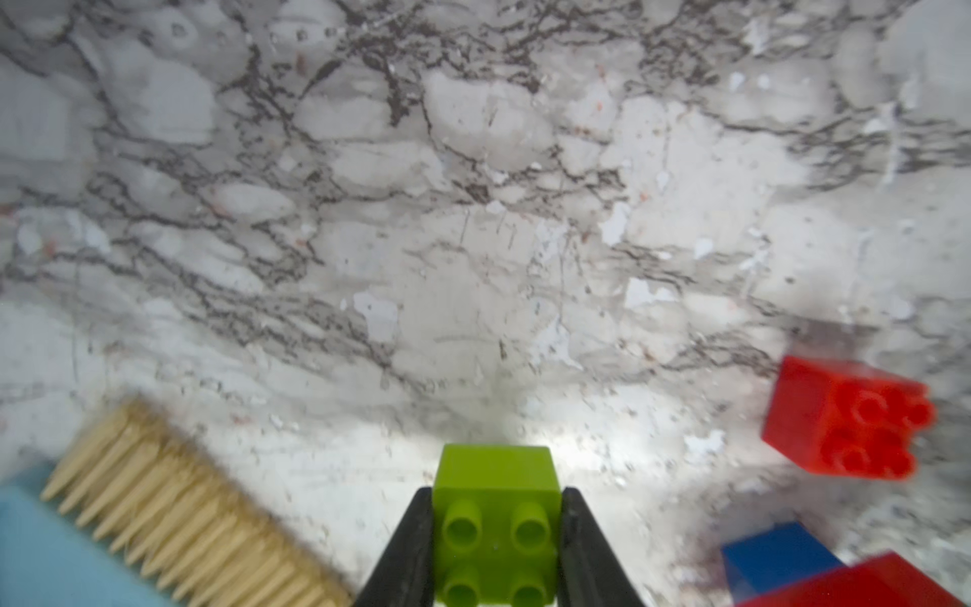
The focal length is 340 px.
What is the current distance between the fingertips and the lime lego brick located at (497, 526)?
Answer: 18 millimeters
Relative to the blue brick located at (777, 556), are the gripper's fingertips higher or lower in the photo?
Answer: higher
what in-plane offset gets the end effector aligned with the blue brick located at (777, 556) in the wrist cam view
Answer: 104 millimeters to the right and 42 millimeters down
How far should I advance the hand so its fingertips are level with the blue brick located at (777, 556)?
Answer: 9 millimeters
